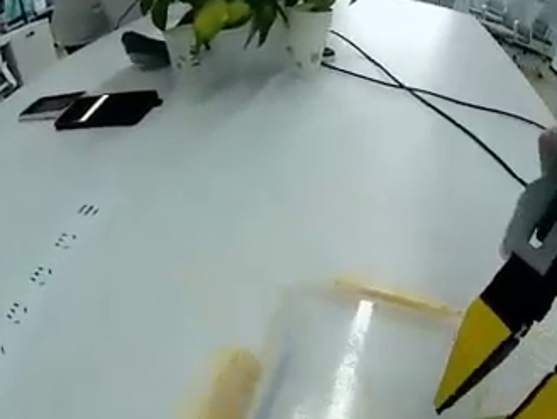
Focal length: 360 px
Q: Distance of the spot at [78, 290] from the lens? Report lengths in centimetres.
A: 26.3
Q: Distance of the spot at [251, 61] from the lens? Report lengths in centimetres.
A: 54.3
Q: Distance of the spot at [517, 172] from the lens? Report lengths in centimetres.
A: 38.0
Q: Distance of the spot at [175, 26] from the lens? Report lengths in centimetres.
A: 55.1
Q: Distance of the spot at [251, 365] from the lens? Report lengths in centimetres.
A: 21.7
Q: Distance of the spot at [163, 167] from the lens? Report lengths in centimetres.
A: 38.0
